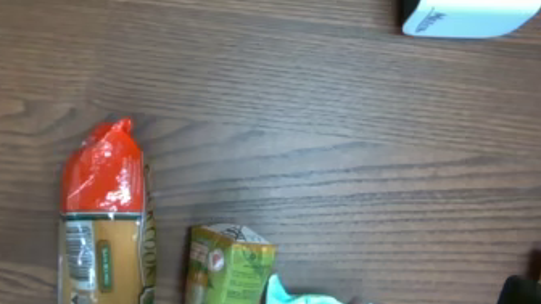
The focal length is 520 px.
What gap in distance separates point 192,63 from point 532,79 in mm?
275

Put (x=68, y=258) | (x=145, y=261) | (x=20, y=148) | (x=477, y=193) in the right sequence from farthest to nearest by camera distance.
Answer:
(x=477, y=193)
(x=20, y=148)
(x=145, y=261)
(x=68, y=258)

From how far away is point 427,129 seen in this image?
430 millimetres

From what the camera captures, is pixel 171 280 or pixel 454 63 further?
pixel 454 63

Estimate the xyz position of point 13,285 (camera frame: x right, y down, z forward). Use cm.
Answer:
(-19.3, 10.1, 37.8)

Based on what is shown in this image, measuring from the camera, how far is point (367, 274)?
41.6 centimetres

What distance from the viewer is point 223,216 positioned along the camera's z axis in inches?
15.88

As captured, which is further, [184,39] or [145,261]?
[184,39]

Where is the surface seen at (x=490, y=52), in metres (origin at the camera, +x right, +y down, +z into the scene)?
(0.177, -0.082, 0.442)

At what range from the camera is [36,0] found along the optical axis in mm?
393

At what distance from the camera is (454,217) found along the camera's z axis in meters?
0.429

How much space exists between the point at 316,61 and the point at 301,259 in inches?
6.10

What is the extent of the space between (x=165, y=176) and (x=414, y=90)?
0.687ft

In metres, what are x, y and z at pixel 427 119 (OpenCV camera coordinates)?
(0.123, -0.026, 0.431)

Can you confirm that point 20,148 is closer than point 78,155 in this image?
No

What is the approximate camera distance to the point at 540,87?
0.446 metres

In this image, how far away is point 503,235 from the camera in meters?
0.433

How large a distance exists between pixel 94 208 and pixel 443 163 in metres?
0.269

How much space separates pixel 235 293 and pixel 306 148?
129 mm

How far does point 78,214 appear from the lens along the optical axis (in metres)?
0.333

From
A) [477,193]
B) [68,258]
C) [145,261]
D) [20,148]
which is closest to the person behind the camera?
[68,258]

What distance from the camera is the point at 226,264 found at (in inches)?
13.40

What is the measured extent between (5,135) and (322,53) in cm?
25.7
